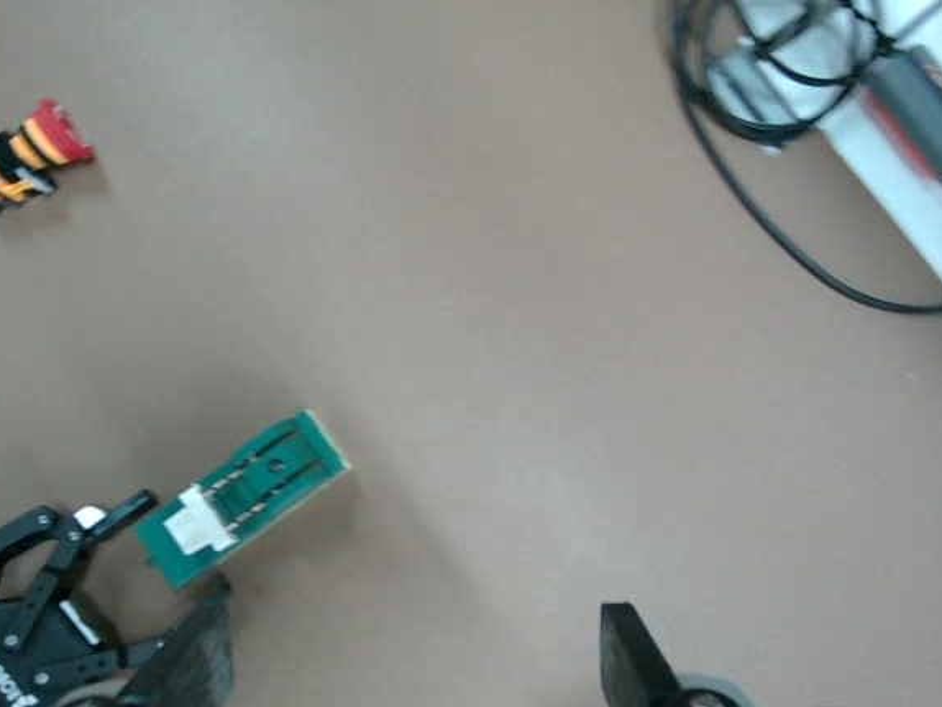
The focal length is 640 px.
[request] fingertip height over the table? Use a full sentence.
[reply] To bring its tips level with the table, the hand must descend 9.3 inches.
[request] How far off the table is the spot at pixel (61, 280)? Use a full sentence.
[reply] Relative to the table, the height of the spot at pixel (61, 280) is 0.0 inches.
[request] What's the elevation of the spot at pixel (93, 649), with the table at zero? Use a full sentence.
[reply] Relative to the table, the height of the spot at pixel (93, 649) is 1.7 inches.
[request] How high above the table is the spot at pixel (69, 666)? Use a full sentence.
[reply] The spot at pixel (69, 666) is 2.0 inches above the table.
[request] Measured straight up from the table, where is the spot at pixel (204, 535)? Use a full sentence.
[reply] The spot at pixel (204, 535) is 1.6 inches above the table.
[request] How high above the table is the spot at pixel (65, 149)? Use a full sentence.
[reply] The spot at pixel (65, 149) is 0.8 inches above the table.
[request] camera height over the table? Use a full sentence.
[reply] The lens's height over the table is 16.0 inches.
